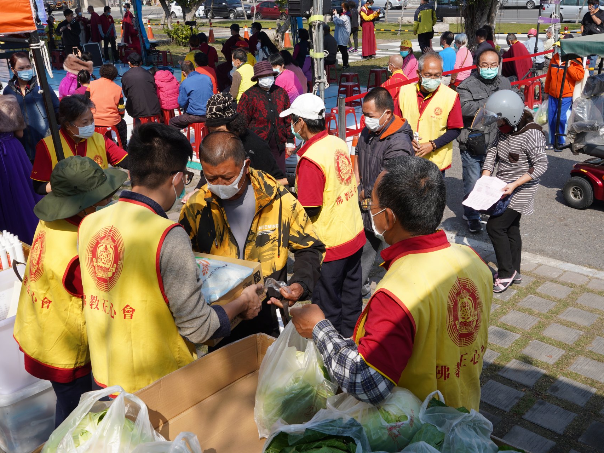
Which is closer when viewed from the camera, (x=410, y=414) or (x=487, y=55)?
(x=410, y=414)

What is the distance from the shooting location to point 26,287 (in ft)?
8.84

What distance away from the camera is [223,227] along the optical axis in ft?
9.79

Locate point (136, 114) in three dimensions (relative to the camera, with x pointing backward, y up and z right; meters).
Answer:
(-9.97, 2.05, -3.03)

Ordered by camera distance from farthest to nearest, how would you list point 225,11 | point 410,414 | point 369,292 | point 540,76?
point 225,11 > point 540,76 > point 369,292 > point 410,414

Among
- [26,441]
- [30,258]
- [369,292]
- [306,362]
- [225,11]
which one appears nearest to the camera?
[306,362]

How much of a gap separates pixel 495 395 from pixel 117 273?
2962mm

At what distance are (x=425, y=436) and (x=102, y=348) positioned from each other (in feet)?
4.59

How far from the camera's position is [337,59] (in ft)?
66.9

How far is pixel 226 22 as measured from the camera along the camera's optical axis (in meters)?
39.3

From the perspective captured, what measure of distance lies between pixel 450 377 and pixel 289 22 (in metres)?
20.0

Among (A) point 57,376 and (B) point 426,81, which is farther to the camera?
(B) point 426,81

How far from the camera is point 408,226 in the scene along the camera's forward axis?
201cm

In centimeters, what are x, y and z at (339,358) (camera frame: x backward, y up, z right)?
(-189, -46, 13)

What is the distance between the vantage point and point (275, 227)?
3.03m

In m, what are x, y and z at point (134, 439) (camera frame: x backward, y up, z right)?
(-1.75, -0.69, -0.54)

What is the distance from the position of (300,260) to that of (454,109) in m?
3.67

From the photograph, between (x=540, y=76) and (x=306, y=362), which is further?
(x=540, y=76)

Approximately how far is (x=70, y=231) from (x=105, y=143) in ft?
8.33

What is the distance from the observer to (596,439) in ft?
11.4

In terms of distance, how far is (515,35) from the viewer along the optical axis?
1230cm

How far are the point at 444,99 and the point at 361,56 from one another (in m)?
17.0

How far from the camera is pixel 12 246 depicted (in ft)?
12.2
